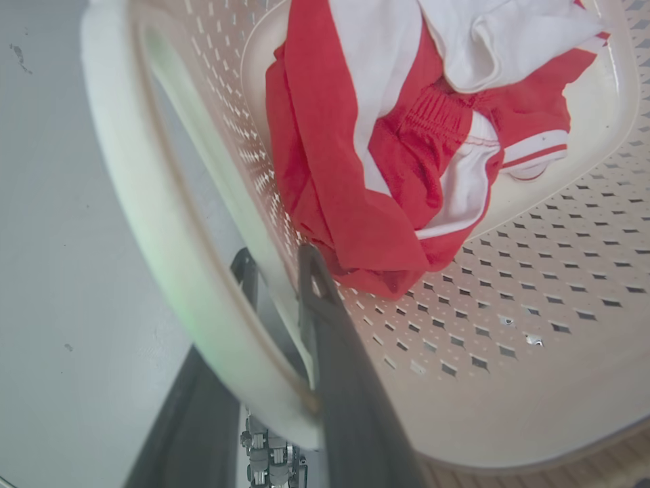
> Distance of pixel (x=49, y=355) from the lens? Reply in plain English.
The camera is separated from pixel (x=49, y=355) by 45.9 cm.
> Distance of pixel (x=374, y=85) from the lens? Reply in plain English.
The camera is separated from pixel (x=374, y=85) by 16.0 cm.
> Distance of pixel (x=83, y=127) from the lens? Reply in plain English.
The camera is separated from pixel (x=83, y=127) by 40.1 cm.
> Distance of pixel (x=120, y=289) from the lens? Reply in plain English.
The camera is separated from pixel (x=120, y=289) by 45.1 cm.
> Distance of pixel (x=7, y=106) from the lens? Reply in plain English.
The camera is separated from pixel (x=7, y=106) by 37.5 cm.
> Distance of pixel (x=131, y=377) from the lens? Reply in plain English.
The camera is separated from pixel (x=131, y=377) by 45.4 cm.
